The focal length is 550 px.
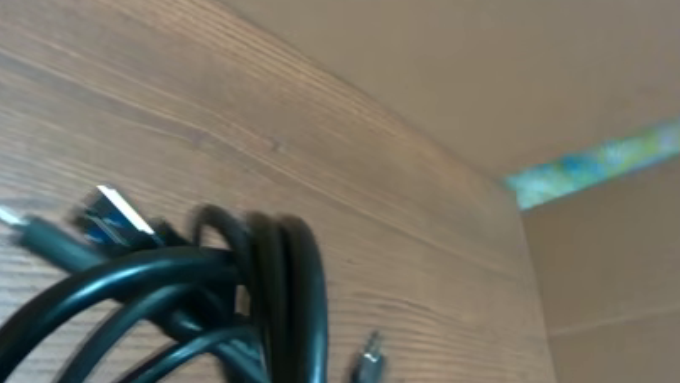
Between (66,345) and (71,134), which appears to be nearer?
(66,345)

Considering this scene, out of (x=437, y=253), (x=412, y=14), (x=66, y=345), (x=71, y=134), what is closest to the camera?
(x=66, y=345)

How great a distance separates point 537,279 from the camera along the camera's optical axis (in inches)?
35.45

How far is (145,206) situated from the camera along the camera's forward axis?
15.25 inches

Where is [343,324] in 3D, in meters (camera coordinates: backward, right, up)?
(-0.505, 0.003, -0.124)

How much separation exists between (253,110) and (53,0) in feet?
0.621

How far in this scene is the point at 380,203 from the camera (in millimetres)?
625

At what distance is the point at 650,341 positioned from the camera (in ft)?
2.503

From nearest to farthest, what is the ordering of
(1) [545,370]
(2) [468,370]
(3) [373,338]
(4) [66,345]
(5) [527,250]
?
1. (4) [66,345]
2. (3) [373,338]
3. (2) [468,370]
4. (1) [545,370]
5. (5) [527,250]

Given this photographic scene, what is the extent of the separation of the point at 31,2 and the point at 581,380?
0.819 m

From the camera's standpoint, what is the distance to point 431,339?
607mm

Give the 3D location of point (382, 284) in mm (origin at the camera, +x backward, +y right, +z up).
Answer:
(-573, 43, -97)

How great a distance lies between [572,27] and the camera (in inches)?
24.31

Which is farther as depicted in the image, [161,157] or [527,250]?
[527,250]

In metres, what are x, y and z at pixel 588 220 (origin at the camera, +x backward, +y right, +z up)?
(-0.880, 0.385, -0.046)

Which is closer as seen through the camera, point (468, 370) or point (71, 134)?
point (71, 134)

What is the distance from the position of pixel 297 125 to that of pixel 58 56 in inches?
9.46

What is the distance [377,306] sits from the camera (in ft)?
1.820

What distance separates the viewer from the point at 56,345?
1.000 feet

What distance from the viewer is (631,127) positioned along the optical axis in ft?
2.647

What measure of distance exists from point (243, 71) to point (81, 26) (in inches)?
6.28

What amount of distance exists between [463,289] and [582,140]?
0.306m

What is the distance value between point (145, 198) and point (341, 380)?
23.3 cm
